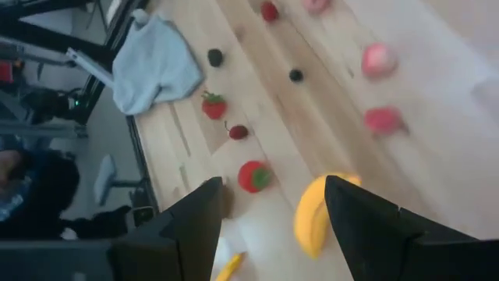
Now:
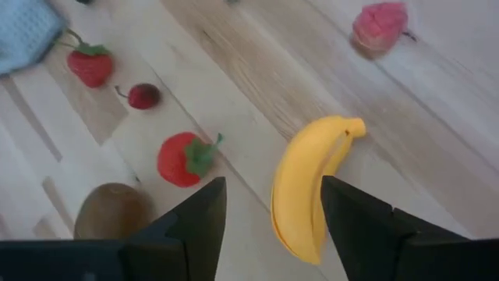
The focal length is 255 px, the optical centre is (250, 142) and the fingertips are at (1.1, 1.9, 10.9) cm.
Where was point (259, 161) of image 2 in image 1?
[296, 187]
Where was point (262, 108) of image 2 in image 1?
[303, 155]
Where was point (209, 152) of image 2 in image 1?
[267, 175]
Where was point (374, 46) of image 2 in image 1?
[376, 132]
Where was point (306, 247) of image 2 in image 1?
[308, 247]
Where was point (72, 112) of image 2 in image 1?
[199, 131]
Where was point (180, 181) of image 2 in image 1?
[248, 189]
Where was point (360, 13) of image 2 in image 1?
[366, 112]
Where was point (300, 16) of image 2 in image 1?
[336, 100]
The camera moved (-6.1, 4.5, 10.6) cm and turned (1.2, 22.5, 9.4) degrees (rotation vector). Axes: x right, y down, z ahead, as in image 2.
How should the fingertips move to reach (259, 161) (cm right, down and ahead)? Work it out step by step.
In image 1: (296, 187)
Lens distortion: small
Without the rotation = (296, 187) rotated by (-1.2, -22.5, -9.4) degrees = (202, 193)
Parallax in x = 202 - 259 = -57 px
Pixels from centre = 202 - 250 = -48 px
Depth = (focal length × move right - pixels from centre × move ahead) / parallax = (255 × (-6.1) - (-48) × 10.6) / (-57) = (-1555.5 - (-508.8)) / (-57) = -1046.7 / (-57) = 18.4 cm
Right of the camera = (x - centre x) × depth / focal length = (259 - 250) × 18.4 / 255 = 0.6 cm
Down from the camera = (y - centre y) × depth / focal length = (161 - 142) × 18.4 / 255 = 1.4 cm
From the fingertips = (right, down, depth) - fingertips = (0.6, 1.4, 18.4) - (1.1, 1.9, 10.9) = (-0.5, -0.5, 7.5) cm
Would closing now pinch that exact spot? no
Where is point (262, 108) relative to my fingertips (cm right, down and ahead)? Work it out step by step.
In image 1: (303, 155)
Lens distortion: small
Without the rotation = (303, 155) rotated by (-1.2, -22.5, -9.4) degrees = (204, 160)
Parallax in x = 204 - 262 = -58 px
Pixels from centre = 204 - 250 = -46 px
Depth = (focal length × move right - pixels from centre × move ahead) / parallax = (255 × (-6.1) - (-46) × 10.6) / (-58) = (-1555.5 - (-487.6)) / (-58) = -1067.9 / (-58) = 18.4 cm
Right of the camera = (x - centre x) × depth / focal length = (262 - 250) × 18.4 / 255 = 0.9 cm
Down from the camera = (y - centre y) × depth / focal length = (108 - 142) × 18.4 / 255 = -2.5 cm
From the fingertips = (right, down, depth) - fingertips = (0.9, -2.5, 18.4) - (1.1, 1.9, 10.9) = (-0.2, -4.4, 7.5) cm
Would closing now pinch that exact spot? no
